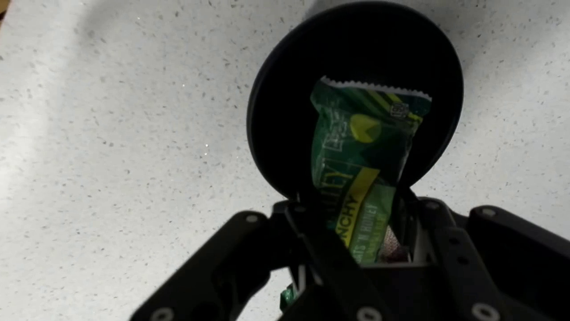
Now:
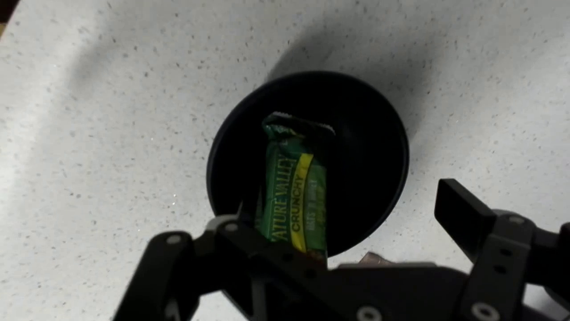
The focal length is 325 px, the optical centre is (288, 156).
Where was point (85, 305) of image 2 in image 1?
[122, 251]
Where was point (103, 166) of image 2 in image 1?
[135, 113]
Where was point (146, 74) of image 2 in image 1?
[176, 13]
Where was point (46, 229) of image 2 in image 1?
[81, 178]
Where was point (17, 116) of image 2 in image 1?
[45, 60]
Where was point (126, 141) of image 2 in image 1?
[157, 87]
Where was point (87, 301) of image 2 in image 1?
[123, 247]
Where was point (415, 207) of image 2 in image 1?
[451, 161]
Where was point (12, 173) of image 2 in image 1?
[45, 120]
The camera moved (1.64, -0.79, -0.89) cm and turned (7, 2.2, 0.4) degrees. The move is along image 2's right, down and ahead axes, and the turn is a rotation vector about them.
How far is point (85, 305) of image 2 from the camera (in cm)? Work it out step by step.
Same point in image 1: (122, 251)
Lens distortion: small
Corrected for the turn = (122, 251) rotated by (-7, -2.2, -0.4) degrees = (99, 300)
Disparity in x = 99 - 85 = 14 px
Pixels from centre = 99 - 288 = -189 px
Depth = (focal length × move right - pixels from centre × move ahead) / disparity = (325 × 1.64 - (-189) × (-0.89)) / 14 = (533 - 168.21) / 14 = 364.79 / 14 = 26.1 cm
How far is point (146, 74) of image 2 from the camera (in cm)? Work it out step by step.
Same point in image 1: (176, 13)
Lens distortion: small
Corrected for the turn = (176, 13) rotated by (-7, -2.2, -0.4) degrees = (166, 57)
Disparity in x = 166 - 146 = 20 px
Pixels from centre = 166 - 288 = -122 px
Depth = (focal length × move right - pixels from centre × move ahead) / disparity = (325 × 1.64 - (-122) × (-0.89)) / 20 = (533 - 108.58) / 20 = 424.42 / 20 = 21.2 cm
